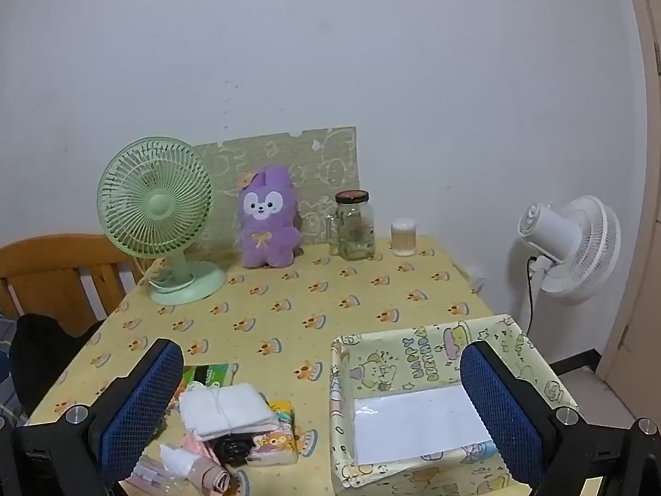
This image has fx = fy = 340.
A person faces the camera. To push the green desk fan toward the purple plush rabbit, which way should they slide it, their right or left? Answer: left
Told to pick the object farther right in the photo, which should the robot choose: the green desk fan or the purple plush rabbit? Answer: the purple plush rabbit
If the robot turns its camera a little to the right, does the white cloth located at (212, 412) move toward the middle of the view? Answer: no
